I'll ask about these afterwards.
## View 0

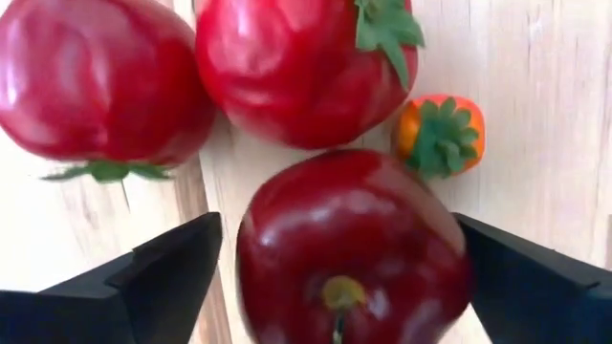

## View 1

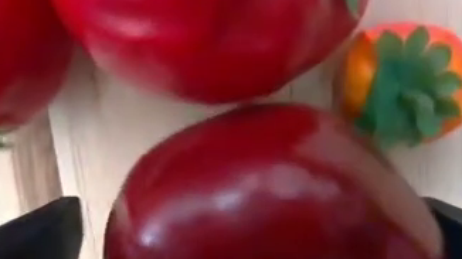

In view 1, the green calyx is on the right.
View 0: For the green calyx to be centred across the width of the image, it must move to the left.
